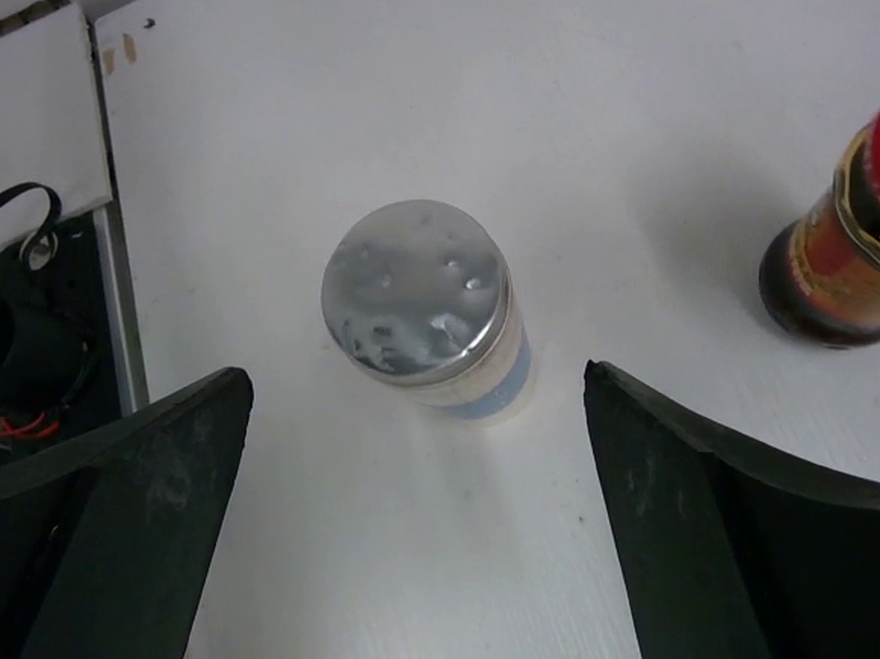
Q1. Need to know: does aligning with the red-lidded jar at (838, 272) require a leftward move of the jaws? Format: JSON
A1. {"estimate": false}

Q2. Along the approach axis only, how far from the fingertips to the red-lidded jar at (838, 272) (inches)? Format: JSON
A2. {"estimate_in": 2.7}

